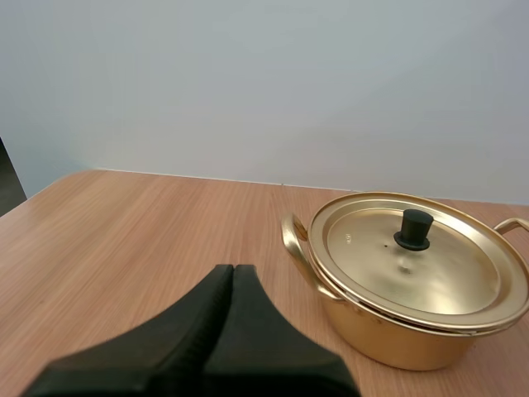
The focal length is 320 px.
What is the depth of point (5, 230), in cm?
36.9
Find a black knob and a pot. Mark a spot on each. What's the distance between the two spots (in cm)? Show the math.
Black knob: pixel (417, 221), depth: about 24.5 cm
Pot: pixel (416, 280), depth: about 22.8 cm
Gap in the image plane: about 4.2 cm
Depth gap = 24.5 - 22.8 = 1.7 cm
Distance = sqrt(gap in the image plane^2 + depth gap^2) = sqrt(4.2^2 + 1.7^2) = 4.5 cm
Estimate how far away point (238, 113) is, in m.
0.46
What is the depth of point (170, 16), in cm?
40.0
